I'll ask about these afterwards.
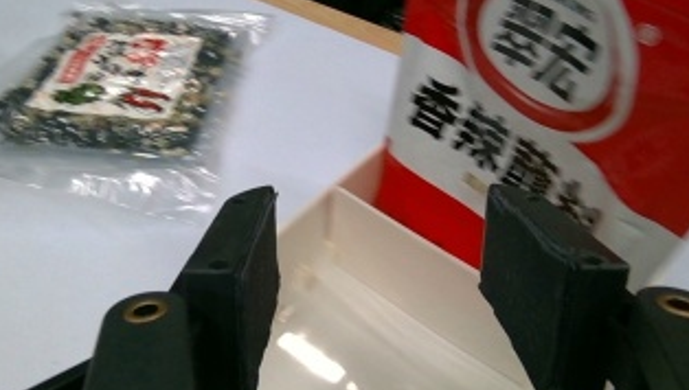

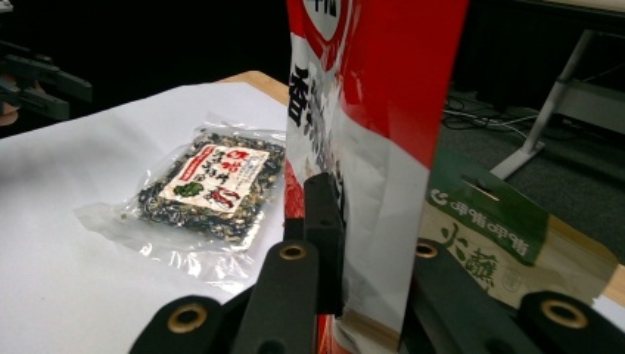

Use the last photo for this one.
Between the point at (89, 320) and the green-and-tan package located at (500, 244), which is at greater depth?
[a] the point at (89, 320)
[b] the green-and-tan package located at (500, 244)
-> a
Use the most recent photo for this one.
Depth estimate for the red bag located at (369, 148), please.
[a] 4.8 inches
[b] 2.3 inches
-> b
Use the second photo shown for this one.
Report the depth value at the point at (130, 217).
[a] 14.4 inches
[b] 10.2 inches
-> a
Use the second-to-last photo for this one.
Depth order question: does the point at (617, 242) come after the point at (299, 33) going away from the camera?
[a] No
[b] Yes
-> a
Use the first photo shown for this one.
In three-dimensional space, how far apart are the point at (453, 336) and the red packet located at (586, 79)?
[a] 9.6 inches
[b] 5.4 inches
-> b
